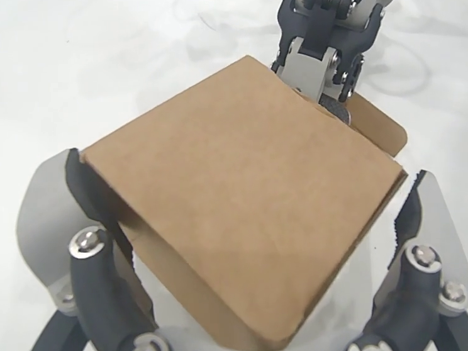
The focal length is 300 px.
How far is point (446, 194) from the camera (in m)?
0.20
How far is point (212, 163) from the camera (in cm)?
9.9
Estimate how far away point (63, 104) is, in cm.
20.3
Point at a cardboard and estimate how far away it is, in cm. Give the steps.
Location: (250, 194)
Edges: (128, 123), (337, 271)
Size in the image = √((337 - 128)² + (271 - 123)²) = 256 px
True size ≈ 8.4 cm
Depth = focal length × true size / size in the image = 300 × 8.4 / 256 = 9.8 cm
